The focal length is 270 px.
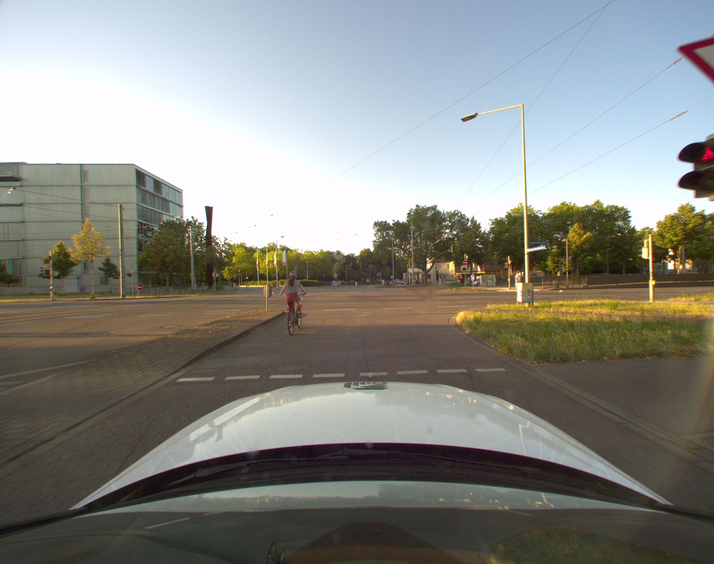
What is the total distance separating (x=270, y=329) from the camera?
8413mm

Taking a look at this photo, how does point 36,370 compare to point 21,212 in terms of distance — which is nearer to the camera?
point 36,370

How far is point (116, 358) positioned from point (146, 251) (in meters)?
53.9

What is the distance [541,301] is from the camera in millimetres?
14339

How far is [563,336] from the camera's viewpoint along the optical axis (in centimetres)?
624

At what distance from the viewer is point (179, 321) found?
1043 cm

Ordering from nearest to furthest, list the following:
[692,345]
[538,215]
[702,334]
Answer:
1. [692,345]
2. [702,334]
3. [538,215]

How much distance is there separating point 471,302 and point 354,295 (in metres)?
9.57

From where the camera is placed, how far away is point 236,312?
1328 centimetres

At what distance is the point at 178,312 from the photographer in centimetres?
1345

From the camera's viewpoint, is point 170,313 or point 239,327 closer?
point 239,327

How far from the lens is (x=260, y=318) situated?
966cm

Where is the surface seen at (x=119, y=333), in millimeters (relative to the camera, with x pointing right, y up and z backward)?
(-7544, -1645, -8323)

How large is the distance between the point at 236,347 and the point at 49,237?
78588mm

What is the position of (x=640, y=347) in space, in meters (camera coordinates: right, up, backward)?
(5.40, -1.29, -5.18)

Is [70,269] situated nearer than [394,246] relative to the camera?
Yes

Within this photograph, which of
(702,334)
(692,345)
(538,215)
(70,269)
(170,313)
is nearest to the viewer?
(692,345)

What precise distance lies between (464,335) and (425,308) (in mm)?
6436

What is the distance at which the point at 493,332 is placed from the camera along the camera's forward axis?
6.97 m

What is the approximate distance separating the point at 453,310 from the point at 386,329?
566 cm

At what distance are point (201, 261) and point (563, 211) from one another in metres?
74.2

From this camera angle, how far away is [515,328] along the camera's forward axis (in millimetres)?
7485

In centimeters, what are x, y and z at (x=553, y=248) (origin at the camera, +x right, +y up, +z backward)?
(4225, 690, -5883)
